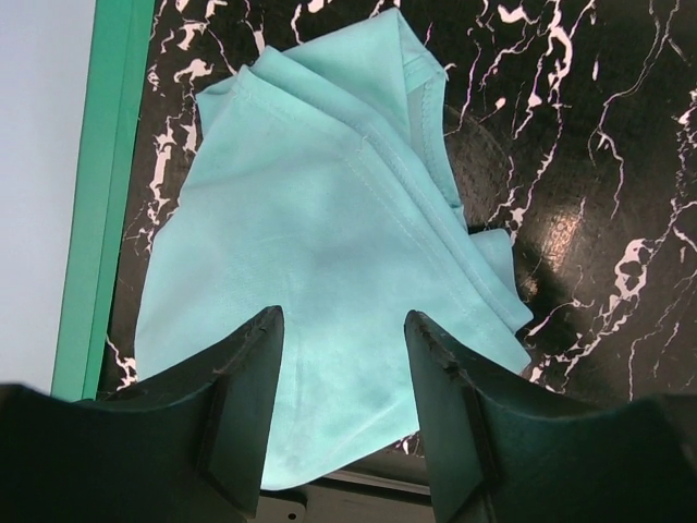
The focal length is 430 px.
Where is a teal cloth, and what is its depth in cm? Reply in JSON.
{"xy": [320, 211], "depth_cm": 21.5}
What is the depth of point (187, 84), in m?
0.246
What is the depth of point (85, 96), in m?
0.243
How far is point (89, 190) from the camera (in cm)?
25.8
